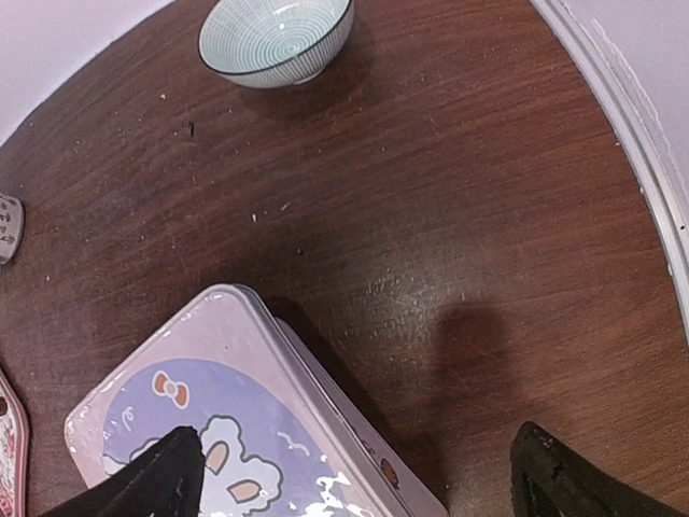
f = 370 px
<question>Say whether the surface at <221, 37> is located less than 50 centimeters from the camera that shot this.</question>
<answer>Yes</answer>
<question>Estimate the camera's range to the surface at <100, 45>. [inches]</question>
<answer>14.4 inches</answer>
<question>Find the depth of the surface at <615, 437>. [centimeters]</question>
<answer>15.6 centimeters</answer>
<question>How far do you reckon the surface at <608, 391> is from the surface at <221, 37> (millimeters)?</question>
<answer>339 millimeters</answer>
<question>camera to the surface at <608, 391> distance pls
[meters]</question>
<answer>0.163 meters</answer>
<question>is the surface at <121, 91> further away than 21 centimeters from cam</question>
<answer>Yes</answer>
